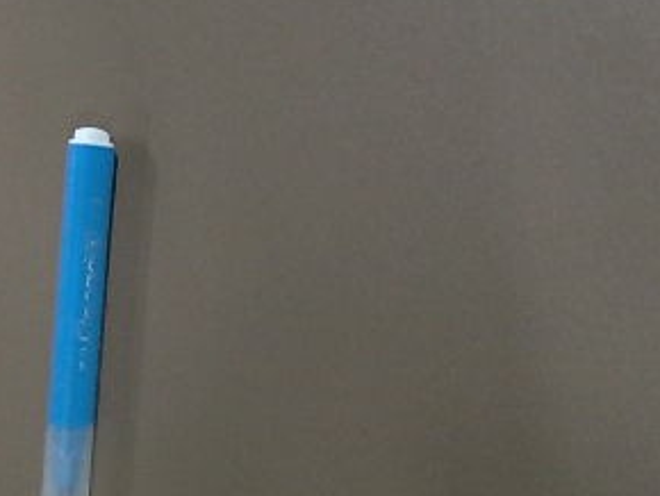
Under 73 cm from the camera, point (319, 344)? yes
